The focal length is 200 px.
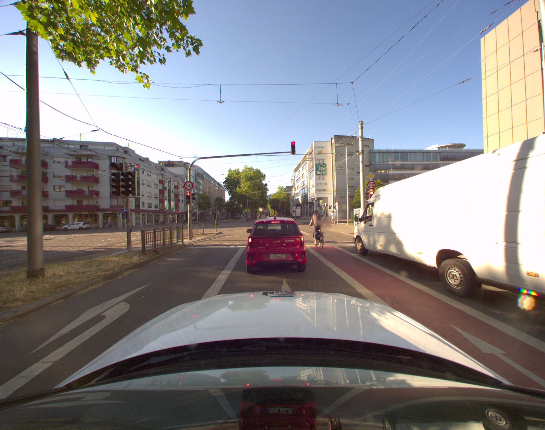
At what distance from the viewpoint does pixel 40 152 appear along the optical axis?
15.2 feet

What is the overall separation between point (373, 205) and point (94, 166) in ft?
169

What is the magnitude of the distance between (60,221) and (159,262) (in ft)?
179

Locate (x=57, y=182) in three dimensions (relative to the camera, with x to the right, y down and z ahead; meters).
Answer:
(-42.23, -5.99, 39.43)

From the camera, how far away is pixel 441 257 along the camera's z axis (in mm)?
4419

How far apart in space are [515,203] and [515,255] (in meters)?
0.73

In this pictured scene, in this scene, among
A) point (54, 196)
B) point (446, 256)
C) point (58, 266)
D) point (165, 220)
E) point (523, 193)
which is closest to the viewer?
point (523, 193)

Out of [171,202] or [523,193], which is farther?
[171,202]

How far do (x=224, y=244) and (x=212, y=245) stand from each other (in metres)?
0.60

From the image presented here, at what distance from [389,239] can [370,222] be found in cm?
122

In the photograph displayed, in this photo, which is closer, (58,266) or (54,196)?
(58,266)

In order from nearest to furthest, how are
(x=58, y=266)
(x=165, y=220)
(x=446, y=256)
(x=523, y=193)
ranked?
(x=523, y=193) → (x=446, y=256) → (x=58, y=266) → (x=165, y=220)

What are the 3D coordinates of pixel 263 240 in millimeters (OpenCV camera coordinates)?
(-324, 683, 5219)

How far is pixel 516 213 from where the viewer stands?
2.91m

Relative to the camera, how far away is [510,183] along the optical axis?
3.02m

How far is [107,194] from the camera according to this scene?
41.1m

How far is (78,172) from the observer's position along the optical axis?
40193 millimetres

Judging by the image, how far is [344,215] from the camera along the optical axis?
203 feet

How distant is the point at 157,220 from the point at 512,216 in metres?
65.7

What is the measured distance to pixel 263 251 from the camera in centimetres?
514

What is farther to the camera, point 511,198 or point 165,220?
point 165,220

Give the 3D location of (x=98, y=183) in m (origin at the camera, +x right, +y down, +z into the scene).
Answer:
(-35.62, -5.94, 40.87)

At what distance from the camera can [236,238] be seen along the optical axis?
13.8 metres
